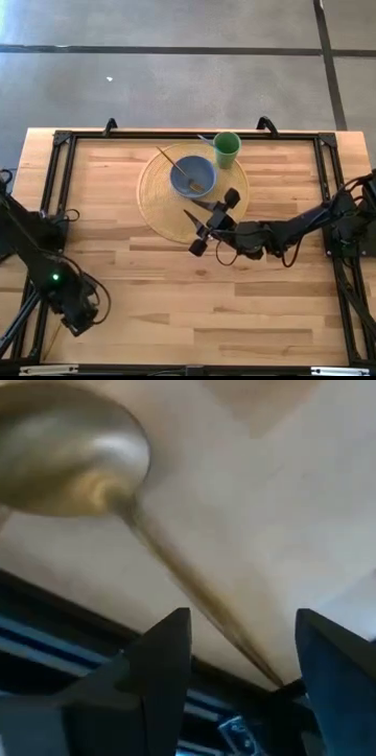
Q1. Up or down relative to the camera picture to get the arm pointing at the gold spoon located at (50, 449)?
A1. up

Q2. From the tips of the fingers, how far forward along the approach axis is the gold spoon located at (50, 449) in cm? Digits only.
A2. 1.8

Q3. Do you need to move left to be aligned with the gold spoon located at (50, 449)? Return a boolean.
A3. true

